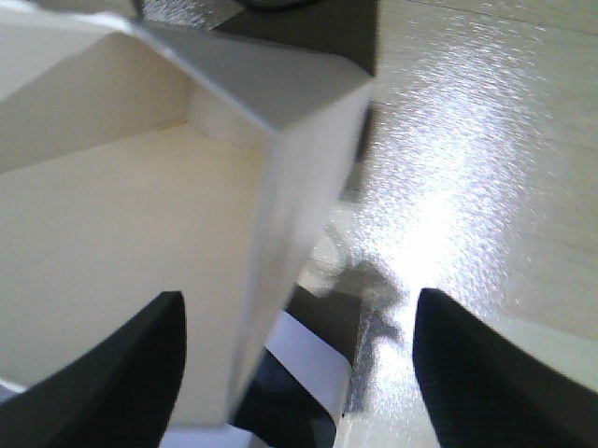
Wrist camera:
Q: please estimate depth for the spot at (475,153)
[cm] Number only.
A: 59.8
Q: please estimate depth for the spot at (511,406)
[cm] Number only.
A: 7.1
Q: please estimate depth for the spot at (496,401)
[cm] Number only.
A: 7.5
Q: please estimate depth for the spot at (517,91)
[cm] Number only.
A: 56.6
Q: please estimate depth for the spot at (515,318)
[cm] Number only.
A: 65.1
